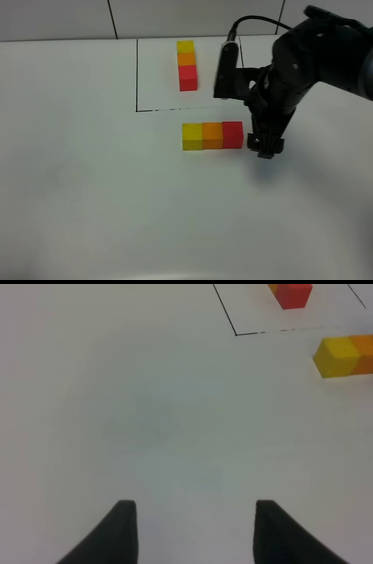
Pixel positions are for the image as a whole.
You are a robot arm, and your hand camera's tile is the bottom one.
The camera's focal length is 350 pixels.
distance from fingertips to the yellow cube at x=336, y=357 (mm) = 419
